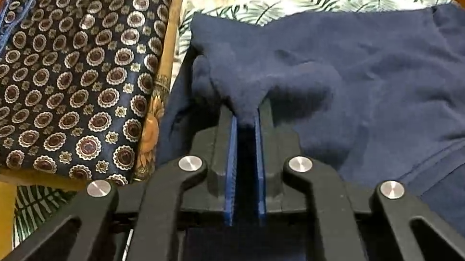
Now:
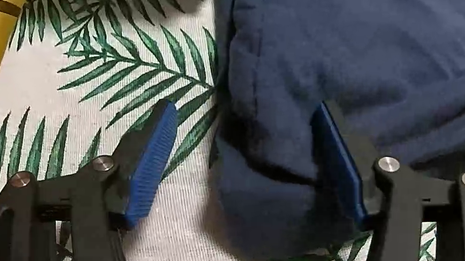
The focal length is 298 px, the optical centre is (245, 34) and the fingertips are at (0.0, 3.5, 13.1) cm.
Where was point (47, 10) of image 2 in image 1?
[34, 220]
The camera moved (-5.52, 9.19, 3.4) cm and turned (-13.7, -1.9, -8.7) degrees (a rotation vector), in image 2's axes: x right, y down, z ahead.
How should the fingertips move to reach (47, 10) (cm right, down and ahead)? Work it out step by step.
Same point in image 1: (34, 220)
Lens distortion: too large to triangulate
Depth: about 15.0 cm
Right of the camera: about -11.9 cm
Down from the camera: about -1.5 cm
From the fingertips = (right, down, depth) - fingertips = (-11.9, -1.5, 15.0) - (0.0, 3.5, 13.1) = (-11.9, -5.0, 1.9) cm
Between the fingers? no
